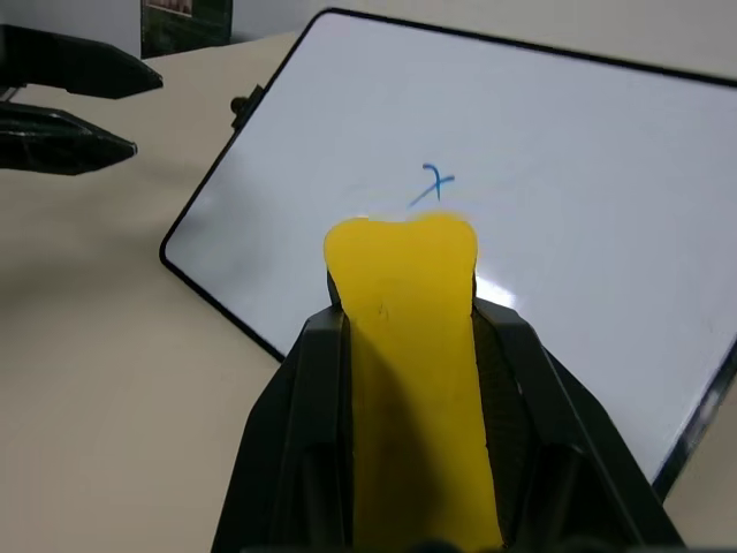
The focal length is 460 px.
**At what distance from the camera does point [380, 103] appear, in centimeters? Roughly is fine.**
About 25 centimeters from the camera.

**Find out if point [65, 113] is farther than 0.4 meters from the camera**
no

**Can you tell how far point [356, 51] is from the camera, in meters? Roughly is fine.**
0.27 meters.

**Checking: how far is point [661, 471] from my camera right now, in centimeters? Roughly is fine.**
Maybe 15 centimeters.

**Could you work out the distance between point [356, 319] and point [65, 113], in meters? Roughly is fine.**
They're about 0.18 meters apart.

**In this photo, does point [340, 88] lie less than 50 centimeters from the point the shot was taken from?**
yes

